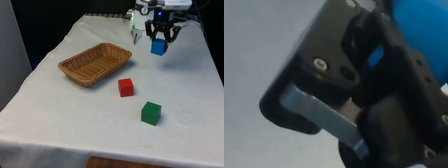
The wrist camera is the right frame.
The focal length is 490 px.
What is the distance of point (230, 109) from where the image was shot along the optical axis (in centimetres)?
46.5

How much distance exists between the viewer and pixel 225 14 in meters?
0.39

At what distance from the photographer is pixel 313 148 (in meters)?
0.50

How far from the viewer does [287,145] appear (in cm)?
50.2

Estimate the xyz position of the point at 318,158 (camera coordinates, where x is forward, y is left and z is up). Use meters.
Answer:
(0.516, 0.018, -0.079)

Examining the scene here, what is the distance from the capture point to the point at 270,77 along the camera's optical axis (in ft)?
1.44

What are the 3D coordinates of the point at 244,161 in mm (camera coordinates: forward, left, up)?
(519, 95, -81)

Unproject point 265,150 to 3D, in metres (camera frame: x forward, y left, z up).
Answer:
(0.507, 0.072, -0.068)

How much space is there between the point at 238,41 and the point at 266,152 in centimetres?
14.4

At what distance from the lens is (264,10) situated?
38.8 cm

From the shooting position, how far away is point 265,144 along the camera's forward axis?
0.50 meters

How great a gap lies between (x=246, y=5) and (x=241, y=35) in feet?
0.10

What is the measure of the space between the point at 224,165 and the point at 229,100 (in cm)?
9.8

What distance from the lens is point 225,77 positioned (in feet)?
1.44

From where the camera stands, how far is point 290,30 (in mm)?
401
